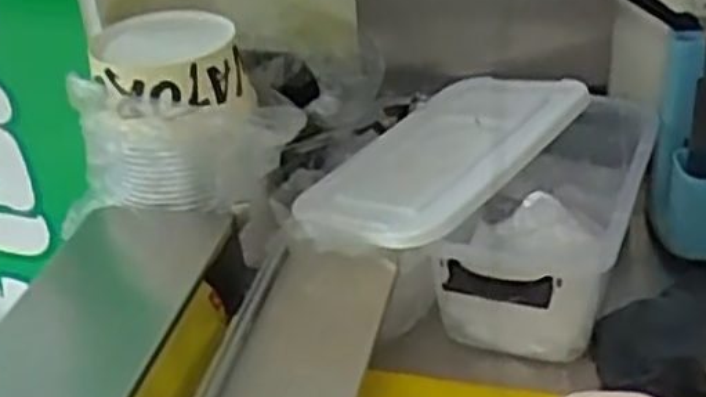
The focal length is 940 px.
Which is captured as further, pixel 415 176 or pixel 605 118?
pixel 605 118

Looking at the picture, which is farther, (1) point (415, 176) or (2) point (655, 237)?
(2) point (655, 237)

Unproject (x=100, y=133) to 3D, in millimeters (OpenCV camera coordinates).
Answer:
(-195, -50, 735)

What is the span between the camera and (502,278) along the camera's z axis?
734mm

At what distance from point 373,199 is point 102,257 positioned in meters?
0.225

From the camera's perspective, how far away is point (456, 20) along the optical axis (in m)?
0.919

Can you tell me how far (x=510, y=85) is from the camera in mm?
880

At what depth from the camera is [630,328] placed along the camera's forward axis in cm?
75.0

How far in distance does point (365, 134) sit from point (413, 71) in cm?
10.1

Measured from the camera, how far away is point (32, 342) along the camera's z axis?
0.739 metres

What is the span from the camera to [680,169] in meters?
0.806

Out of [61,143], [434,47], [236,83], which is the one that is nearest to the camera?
[236,83]

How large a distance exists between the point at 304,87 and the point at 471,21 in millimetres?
179

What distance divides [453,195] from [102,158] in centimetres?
27.8

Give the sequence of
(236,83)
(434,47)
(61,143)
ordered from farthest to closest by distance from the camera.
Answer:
(434,47), (61,143), (236,83)

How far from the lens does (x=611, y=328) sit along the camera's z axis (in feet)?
2.516

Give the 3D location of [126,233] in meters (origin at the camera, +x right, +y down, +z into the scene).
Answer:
(-0.186, 0.028, 0.783)

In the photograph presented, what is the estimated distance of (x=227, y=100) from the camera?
0.739m

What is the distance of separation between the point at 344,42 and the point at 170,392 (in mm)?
470

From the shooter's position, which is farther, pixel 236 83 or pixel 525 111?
pixel 525 111

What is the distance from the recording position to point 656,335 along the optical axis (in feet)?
2.410

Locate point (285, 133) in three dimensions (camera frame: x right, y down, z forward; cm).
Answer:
(-5.4, -5.3, 76.3)

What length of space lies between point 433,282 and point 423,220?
0.065 metres
